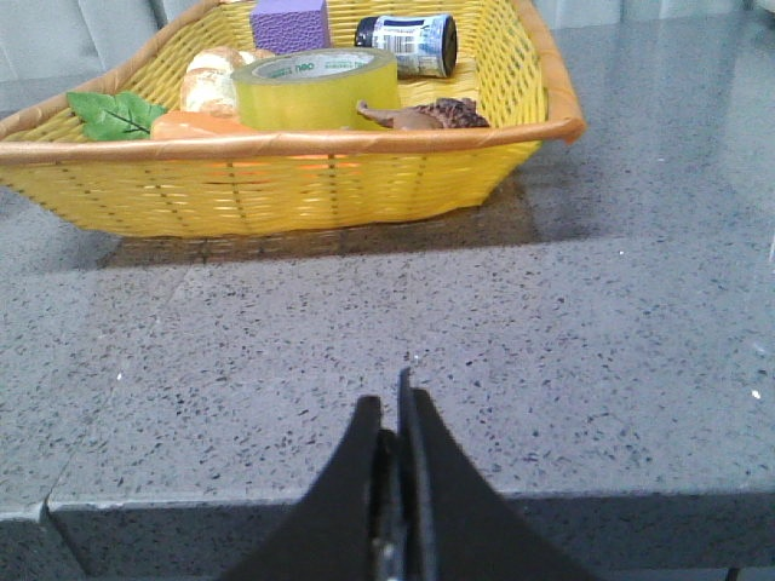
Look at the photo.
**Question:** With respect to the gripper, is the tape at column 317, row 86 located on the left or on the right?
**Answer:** For the tape at column 317, row 86, it's left.

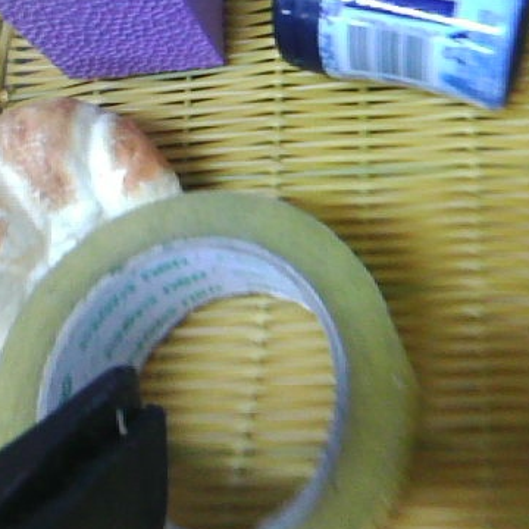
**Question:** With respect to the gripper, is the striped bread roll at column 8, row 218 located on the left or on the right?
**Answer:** For the striped bread roll at column 8, row 218, it's left.

